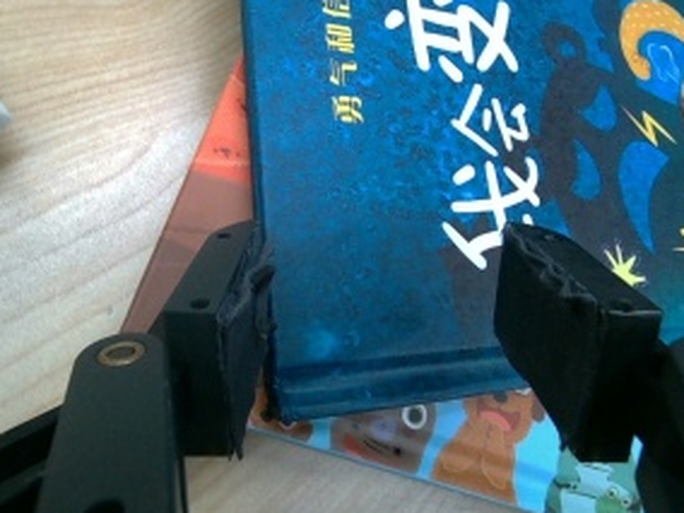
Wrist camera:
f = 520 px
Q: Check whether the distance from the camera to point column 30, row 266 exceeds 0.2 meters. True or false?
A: False.
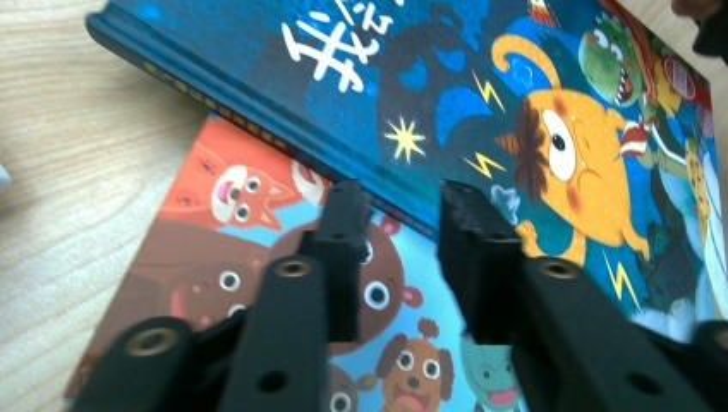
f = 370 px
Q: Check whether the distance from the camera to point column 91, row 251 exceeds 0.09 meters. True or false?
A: True.
